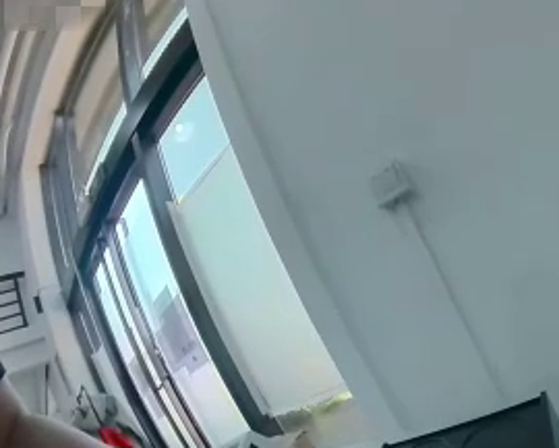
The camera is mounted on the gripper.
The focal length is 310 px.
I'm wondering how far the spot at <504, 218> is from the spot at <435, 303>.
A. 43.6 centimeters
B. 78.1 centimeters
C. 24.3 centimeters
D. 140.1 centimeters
C. 24.3 centimeters
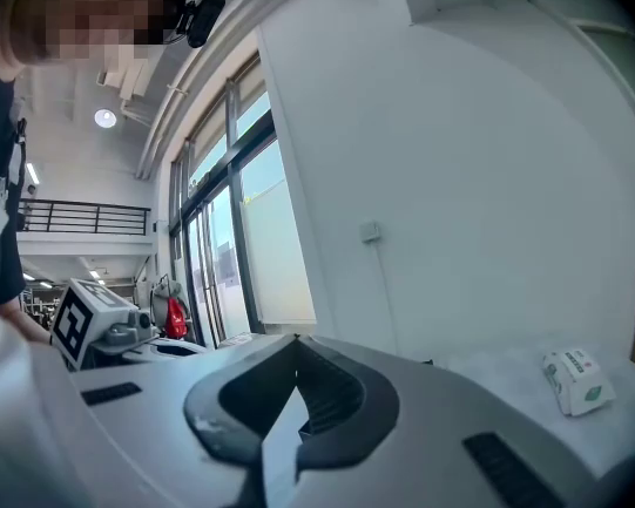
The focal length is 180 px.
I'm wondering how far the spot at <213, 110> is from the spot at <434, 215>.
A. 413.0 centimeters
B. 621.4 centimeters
A. 413.0 centimeters
